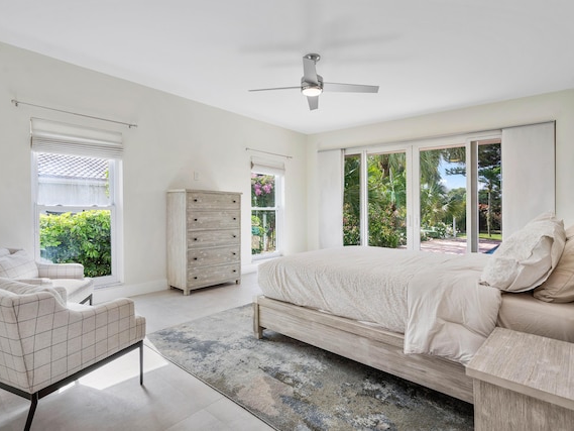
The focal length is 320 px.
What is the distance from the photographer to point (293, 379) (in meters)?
2.13

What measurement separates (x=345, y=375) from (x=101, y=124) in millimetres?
3605

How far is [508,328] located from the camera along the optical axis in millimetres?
1588

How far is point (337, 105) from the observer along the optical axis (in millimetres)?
4800

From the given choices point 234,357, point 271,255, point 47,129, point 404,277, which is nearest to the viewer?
point 404,277

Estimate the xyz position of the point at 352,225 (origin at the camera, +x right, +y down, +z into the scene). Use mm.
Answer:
(1239, 191, 6215)

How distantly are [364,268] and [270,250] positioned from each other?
395 cm

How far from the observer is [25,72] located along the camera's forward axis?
309 cm

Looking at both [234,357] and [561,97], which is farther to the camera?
[561,97]

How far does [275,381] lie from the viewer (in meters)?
2.10

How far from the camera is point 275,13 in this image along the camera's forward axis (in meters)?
2.51

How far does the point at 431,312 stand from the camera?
1767mm

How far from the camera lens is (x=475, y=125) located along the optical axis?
485 cm

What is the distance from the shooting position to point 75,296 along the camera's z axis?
2.58m

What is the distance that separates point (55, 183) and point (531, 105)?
5954mm

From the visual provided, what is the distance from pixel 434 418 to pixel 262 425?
2.99 feet

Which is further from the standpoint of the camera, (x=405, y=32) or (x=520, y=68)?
(x=520, y=68)

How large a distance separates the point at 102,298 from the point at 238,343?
1.99 m

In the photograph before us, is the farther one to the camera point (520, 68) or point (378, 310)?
point (520, 68)

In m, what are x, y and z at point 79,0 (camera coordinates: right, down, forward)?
(-1.54, -1.59, 2.34)

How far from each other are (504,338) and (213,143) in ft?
14.3

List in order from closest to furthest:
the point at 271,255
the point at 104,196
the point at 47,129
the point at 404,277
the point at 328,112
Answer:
1. the point at 404,277
2. the point at 47,129
3. the point at 104,196
4. the point at 328,112
5. the point at 271,255

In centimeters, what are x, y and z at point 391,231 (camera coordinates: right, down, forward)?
(185, 28, 580)
